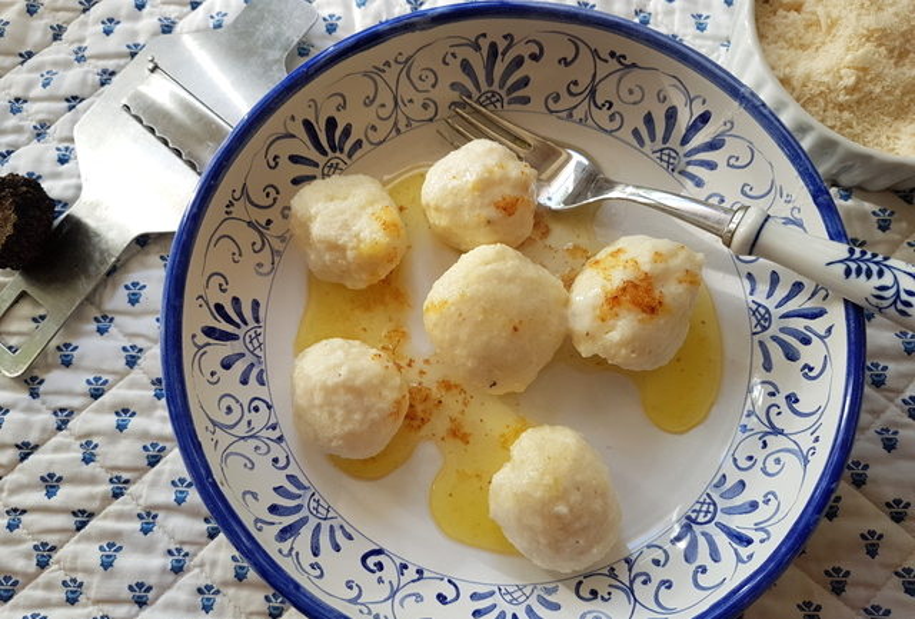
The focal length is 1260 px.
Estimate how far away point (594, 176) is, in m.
0.429
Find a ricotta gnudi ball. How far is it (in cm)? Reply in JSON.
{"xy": [495, 319], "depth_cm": 40.1}
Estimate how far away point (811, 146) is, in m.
0.416
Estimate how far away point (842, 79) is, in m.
0.401
